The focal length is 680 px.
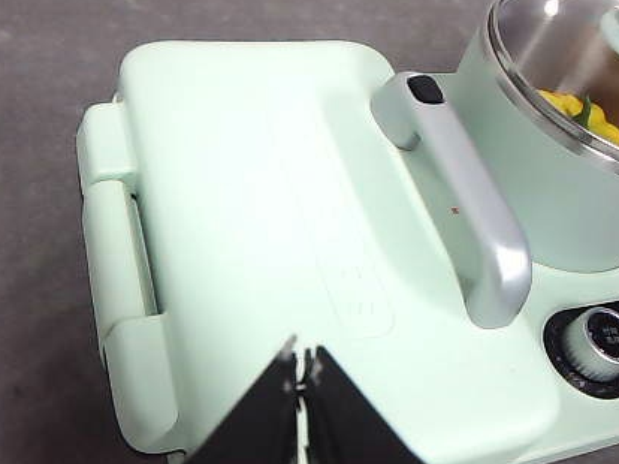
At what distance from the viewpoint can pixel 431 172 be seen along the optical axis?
35.0 centimetres

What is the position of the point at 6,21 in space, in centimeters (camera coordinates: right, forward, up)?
(-21.4, 47.5, 14.9)

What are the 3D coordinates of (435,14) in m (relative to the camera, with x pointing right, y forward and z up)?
(0.116, 0.620, 0.200)

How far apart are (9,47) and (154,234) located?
0.240m

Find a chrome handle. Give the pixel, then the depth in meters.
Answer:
(471,222), 0.310 meters

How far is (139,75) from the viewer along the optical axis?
35.4 cm

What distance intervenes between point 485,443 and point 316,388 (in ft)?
0.678

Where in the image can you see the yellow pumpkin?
(579, 114)

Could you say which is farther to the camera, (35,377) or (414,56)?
(414,56)

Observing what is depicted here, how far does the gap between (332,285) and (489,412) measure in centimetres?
8.5

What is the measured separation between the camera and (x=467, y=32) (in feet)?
2.023

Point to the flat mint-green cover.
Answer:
(262, 252)

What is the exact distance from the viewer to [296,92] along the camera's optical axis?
1.237 ft

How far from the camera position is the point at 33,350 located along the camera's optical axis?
1.139 ft

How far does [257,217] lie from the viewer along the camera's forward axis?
0.319m

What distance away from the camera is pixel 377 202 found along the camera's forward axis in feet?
1.122

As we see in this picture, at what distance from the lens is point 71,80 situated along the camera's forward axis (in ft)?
1.504

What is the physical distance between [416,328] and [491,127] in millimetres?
123

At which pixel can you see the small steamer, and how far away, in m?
(561, 184), 0.348 m

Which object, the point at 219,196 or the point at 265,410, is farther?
the point at 219,196

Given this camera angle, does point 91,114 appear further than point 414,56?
No
